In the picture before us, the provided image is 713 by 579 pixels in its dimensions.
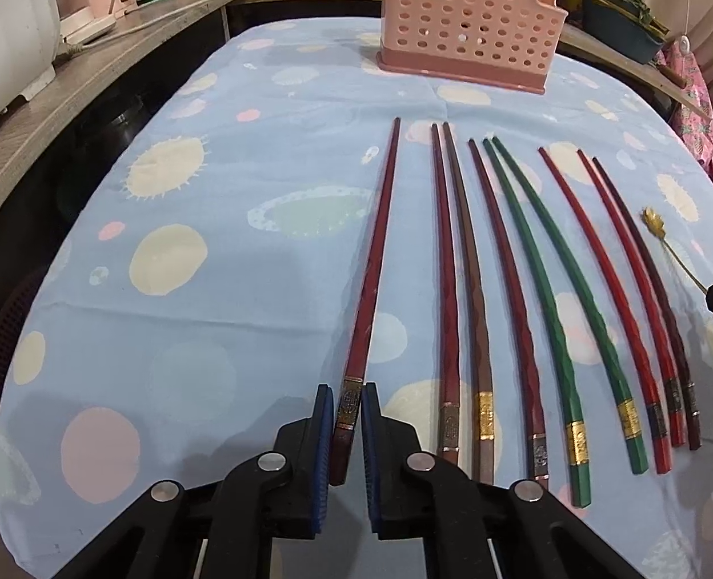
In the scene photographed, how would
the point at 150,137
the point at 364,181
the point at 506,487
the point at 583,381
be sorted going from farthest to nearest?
1. the point at 150,137
2. the point at 364,181
3. the point at 583,381
4. the point at 506,487

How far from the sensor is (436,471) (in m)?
0.07

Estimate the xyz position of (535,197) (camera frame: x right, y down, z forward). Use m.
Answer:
(0.114, -0.059, 0.199)

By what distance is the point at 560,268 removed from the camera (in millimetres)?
174

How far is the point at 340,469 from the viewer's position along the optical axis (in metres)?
0.12

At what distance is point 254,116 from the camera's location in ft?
0.80

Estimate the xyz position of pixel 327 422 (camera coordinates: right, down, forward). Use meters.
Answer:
(-0.008, 0.039, 0.098)

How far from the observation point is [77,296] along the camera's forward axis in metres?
0.15

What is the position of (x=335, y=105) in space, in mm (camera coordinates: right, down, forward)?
(-16, -147, 252)

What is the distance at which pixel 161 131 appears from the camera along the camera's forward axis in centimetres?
24.0

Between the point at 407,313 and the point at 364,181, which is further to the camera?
the point at 364,181

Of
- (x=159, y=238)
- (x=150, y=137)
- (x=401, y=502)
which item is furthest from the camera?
(x=150, y=137)

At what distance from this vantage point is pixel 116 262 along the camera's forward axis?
0.17 meters

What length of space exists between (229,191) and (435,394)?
0.16 m

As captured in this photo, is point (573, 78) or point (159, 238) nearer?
point (159, 238)

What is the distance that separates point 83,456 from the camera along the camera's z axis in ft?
0.36

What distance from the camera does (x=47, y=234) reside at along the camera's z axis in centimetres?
41.2

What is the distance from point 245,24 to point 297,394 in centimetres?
72.0

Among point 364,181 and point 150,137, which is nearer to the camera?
point 364,181

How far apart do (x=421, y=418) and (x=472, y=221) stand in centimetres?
11.3

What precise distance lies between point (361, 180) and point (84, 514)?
0.762 ft

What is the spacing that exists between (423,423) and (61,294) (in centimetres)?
21.1

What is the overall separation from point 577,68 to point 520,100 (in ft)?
0.93
